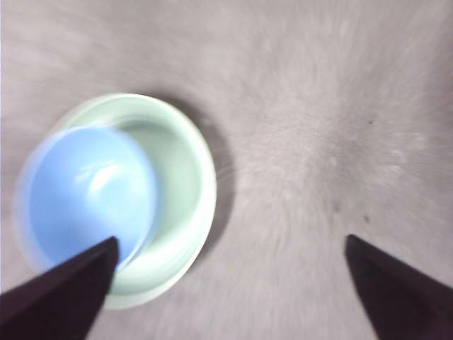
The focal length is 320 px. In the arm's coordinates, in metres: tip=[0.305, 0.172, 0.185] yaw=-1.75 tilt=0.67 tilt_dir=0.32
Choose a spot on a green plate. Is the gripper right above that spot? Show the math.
Green plate: at (177, 149)
Where the gripper would land: (297, 240)
Offset right in the image ~ -0.103 m
Offset up in the image ~ 0.081 m
Image right, in the arm's axes = (cos(yaw), sin(yaw)) = (cos(-1.75), sin(-1.75)) = (-0.178, -0.984)
Image up, in the arm's axes = (-sin(yaw), cos(yaw)) = (0.984, -0.178)
Move = offset right * image right + offset up * image up = -0.103 * (-0.178, -0.984) + 0.081 * (0.984, -0.178) = (0.098, 0.087) m
Goal = tip + move = (0.305, 0.172) + (0.098, 0.087) = (0.403, 0.259) m
Length of the move = sqrt(0.098**2 + 0.087**2) = 0.131 m
Lined up (within 0.02 m)? 0.131 >= 0.02, so no
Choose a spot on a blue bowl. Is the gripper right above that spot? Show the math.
Blue bowl: at (88, 188)
Where the gripper would land: (297, 240)
Offset right in the image ~ -0.202 m
Offset up in the image ~ 0.049 m
Image right, in the arm's axes = (cos(yaw), sin(yaw)) = (cos(-1.75), sin(-1.75)) = (-0.178, -0.984)
Image up, in the arm's axes = (-sin(yaw), cos(yaw)) = (0.984, -0.178)
Move = offset right * image right + offset up * image up = -0.202 * (-0.178, -0.984) + 0.049 * (0.984, -0.178) = (0.084, 0.190) m
Goal = tip + move = (0.305, 0.172) + (0.084, 0.190) = (0.389, 0.362) m
Length of the move = sqrt(0.084**2 + 0.190**2) = 0.208 m
Lined up (within 0.02 m)? 0.208 >= 0.02, so no
